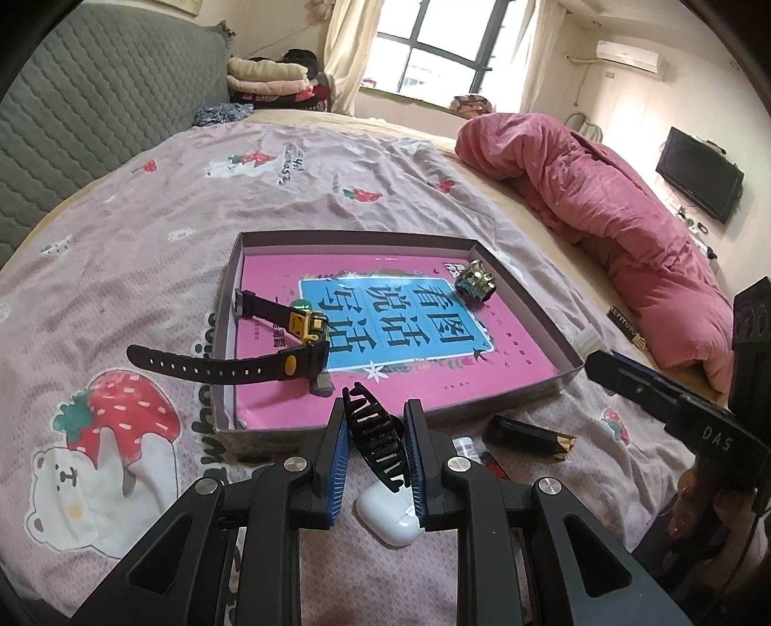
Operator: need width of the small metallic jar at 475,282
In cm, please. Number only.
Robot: 4.2
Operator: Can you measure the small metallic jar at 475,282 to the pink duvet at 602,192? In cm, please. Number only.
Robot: 55.0
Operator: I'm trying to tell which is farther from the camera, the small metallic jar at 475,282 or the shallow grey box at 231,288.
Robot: small metallic jar
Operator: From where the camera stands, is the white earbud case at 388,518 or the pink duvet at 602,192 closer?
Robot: white earbud case
